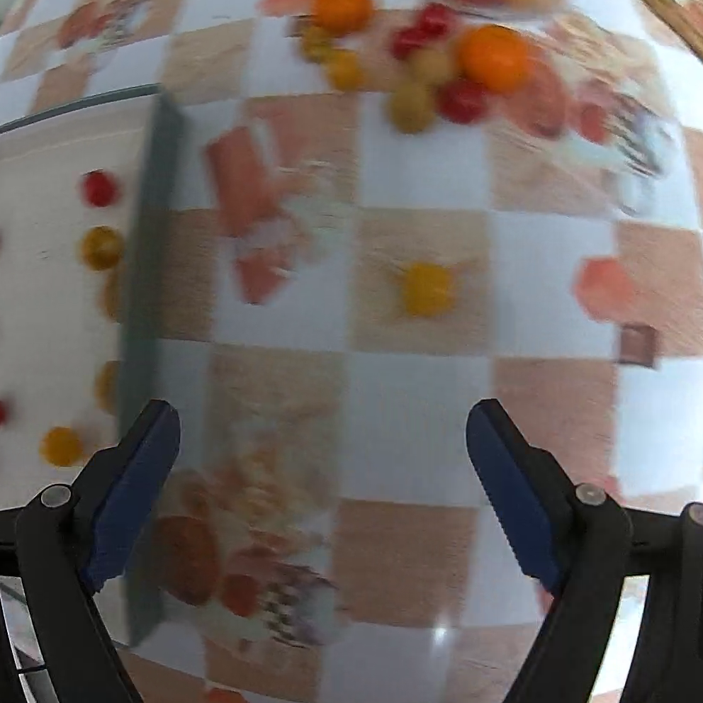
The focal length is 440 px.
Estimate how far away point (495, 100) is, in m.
0.198
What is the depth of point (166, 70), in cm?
23.9
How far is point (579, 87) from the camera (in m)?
0.191
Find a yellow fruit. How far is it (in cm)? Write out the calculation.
Position in the image: (429, 283)
Edge pixels: (428, 262), (428, 317)
Span in pixels = 317 − 262 = 55 px
True span ≈ 2.2 cm
Distance from the camera = focal length × true span / span in pixels = 440 × 2.2 / 55 = 17.6 cm
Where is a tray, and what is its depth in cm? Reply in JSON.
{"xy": [11, 180], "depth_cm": 24.3}
